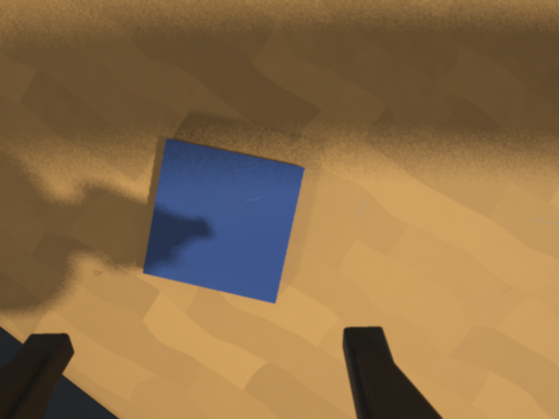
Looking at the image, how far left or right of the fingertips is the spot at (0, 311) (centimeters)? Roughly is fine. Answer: left by 10
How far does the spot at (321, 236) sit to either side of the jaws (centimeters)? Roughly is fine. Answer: right by 4
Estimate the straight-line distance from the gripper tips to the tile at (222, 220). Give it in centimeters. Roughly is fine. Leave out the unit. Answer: 7
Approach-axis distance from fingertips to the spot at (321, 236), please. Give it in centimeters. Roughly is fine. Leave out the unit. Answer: 6
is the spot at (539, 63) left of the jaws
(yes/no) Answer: no
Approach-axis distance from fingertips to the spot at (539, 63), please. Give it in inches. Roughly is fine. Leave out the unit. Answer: 3
